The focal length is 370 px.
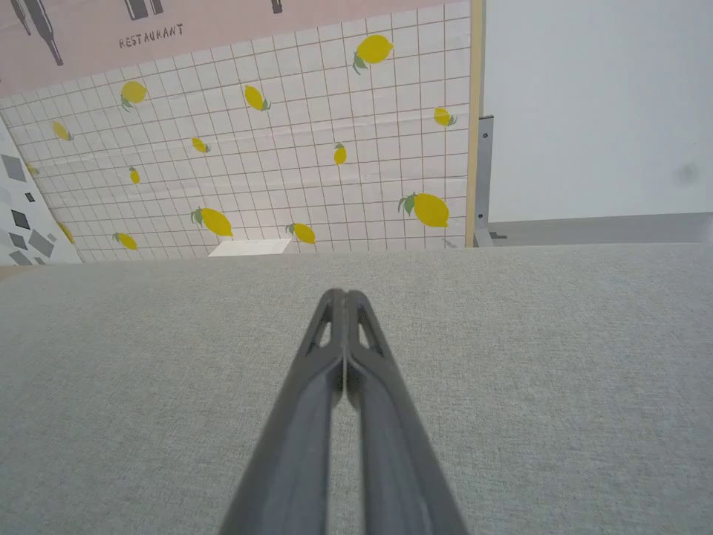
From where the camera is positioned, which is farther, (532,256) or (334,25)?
(334,25)

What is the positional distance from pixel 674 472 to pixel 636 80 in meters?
0.965

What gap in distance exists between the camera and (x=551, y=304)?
0.299 m

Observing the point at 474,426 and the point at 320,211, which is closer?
the point at 474,426

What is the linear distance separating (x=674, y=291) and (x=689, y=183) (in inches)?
34.88

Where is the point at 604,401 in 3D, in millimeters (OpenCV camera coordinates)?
(141, 76, 216)

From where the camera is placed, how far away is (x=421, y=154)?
818 mm

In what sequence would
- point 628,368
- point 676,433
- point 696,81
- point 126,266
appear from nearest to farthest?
point 676,433, point 628,368, point 126,266, point 696,81

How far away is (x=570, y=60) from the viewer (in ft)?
2.757

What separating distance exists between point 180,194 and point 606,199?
112.7cm

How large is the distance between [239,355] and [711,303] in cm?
35.8

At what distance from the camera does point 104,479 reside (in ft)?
0.667

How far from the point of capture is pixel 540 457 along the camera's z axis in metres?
0.192

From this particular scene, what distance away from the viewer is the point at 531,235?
104.2 centimetres

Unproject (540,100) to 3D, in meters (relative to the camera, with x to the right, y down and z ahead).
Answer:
(0.436, -0.396, 0.890)

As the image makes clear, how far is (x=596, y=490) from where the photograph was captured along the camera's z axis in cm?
17.6

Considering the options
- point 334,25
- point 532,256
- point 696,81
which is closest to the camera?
point 532,256

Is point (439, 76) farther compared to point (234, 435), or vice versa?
point (439, 76)

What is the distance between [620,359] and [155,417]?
30.6 centimetres

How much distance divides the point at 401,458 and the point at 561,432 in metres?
0.184

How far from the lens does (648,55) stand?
0.812 m

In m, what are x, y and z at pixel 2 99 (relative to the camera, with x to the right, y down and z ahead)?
(-0.961, -0.459, 0.900)

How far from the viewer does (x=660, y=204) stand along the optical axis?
38.23 inches
